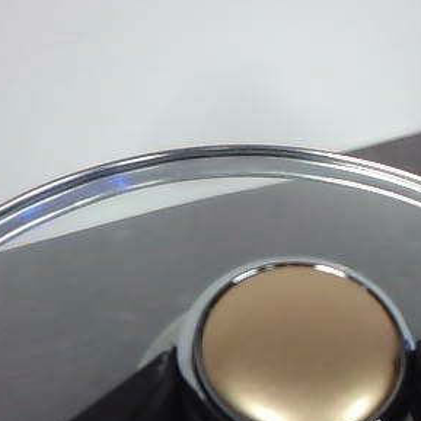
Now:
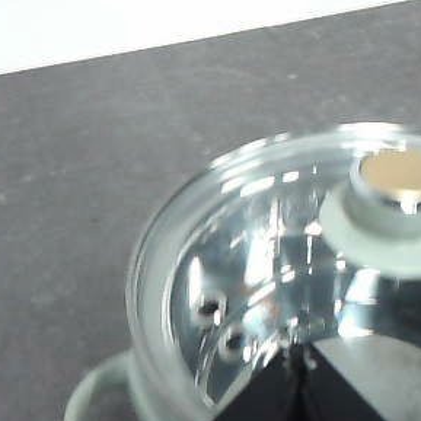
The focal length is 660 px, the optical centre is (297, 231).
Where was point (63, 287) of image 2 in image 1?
hidden
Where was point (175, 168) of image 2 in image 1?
[401, 266]
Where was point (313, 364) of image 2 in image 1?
on the gripper
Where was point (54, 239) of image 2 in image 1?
hidden
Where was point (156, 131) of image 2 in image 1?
[383, 230]
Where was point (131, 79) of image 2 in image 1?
hidden
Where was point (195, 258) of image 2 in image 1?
out of view
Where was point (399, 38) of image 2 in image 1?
out of view
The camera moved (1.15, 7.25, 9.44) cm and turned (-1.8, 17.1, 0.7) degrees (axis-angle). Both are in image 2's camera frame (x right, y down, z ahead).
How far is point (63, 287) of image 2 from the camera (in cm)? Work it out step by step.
In image 1: hidden, so can't triangulate
Depth ≈ 48.9 cm
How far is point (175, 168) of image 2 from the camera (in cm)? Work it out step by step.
In image 1: (401, 266)
Lens distortion: small
With the camera's turn undone = (401, 266) rotated by (1.8, -17.1, -0.7) degrees = (203, 245)
Shift in y = 245 - 168 = 77 px
Pixels from centre = 245 - 231 = 14 px
Depth = (focal length · move down - pixels from centre · move ahead) / shift = (660 · 7.25 - 14 · 9.44) / 77 = (4785 - 132.16) / 77 = 4652.84 / 77 = 60.4 cm
